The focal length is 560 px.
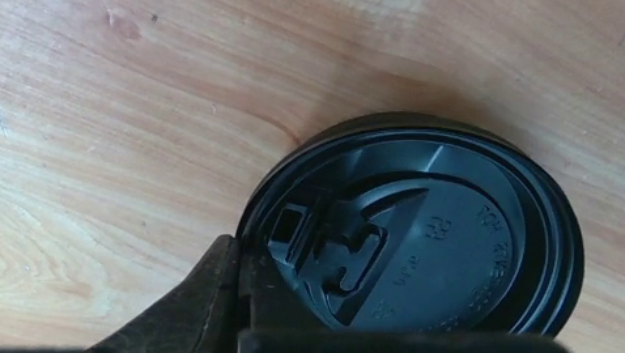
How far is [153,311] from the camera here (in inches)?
3.61

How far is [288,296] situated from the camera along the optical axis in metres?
0.101

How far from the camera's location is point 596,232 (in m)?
0.175

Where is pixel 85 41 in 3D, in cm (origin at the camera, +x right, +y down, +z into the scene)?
(-5.8, -3.5, 14.0)

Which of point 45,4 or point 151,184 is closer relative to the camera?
point 45,4

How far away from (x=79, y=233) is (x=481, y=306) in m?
0.120

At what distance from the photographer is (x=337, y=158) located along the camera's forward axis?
14.0 centimetres

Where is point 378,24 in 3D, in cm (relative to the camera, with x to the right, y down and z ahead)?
(1.6, -3.8, 14.2)

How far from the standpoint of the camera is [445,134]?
0.452 ft

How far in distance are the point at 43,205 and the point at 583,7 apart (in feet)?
0.513

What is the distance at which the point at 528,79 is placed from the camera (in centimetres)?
15.0

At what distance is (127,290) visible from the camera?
180mm

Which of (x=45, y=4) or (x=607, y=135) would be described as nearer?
(x=45, y=4)

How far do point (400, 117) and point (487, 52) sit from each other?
27mm

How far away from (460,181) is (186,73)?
7.5 centimetres

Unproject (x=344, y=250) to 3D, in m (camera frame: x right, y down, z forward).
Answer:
(0.008, 0.020, 0.150)

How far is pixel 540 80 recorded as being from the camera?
15.1 centimetres

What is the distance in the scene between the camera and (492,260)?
0.153 metres

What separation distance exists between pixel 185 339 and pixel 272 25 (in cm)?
8.7

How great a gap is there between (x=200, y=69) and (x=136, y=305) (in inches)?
3.36
